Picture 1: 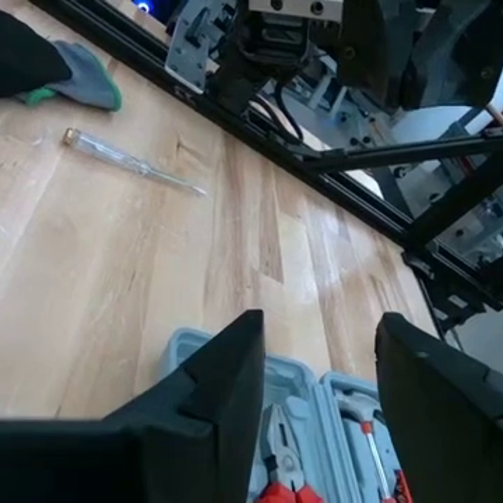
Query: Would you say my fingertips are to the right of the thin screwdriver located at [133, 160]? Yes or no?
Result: yes
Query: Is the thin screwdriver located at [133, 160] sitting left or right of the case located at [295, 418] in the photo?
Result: left
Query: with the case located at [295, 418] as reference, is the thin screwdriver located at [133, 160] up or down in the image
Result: up
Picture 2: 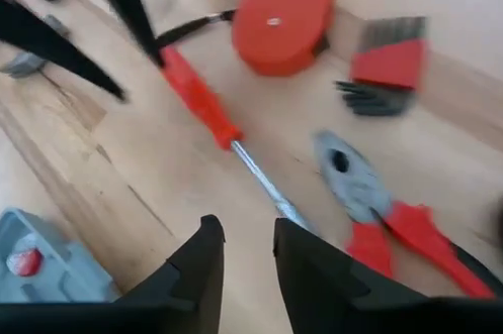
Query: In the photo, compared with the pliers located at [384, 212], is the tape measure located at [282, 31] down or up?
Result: up
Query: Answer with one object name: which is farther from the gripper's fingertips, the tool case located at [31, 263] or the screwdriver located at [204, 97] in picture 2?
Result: the tool case
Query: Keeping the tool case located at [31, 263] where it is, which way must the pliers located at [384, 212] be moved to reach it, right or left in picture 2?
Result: left
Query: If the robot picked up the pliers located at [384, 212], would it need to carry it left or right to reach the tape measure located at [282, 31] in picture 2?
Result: left
